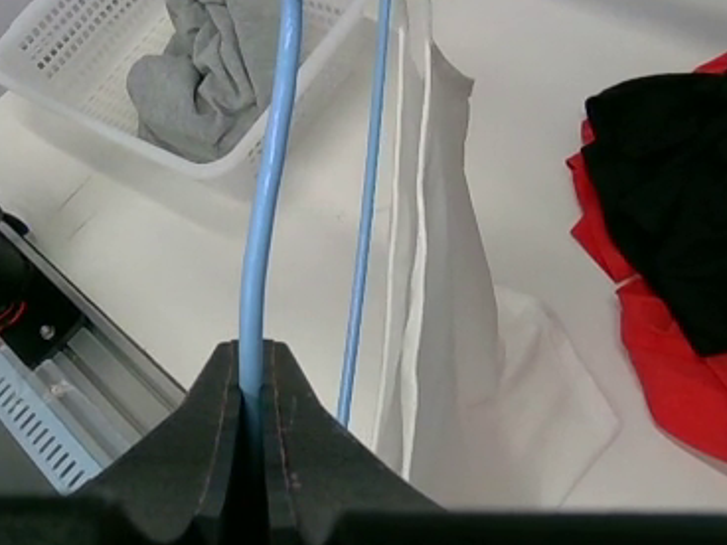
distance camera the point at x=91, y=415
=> 63.0 cm
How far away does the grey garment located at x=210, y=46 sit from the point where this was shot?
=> 71.7 cm
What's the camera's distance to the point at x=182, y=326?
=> 66.0 cm
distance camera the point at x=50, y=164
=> 79.1 cm
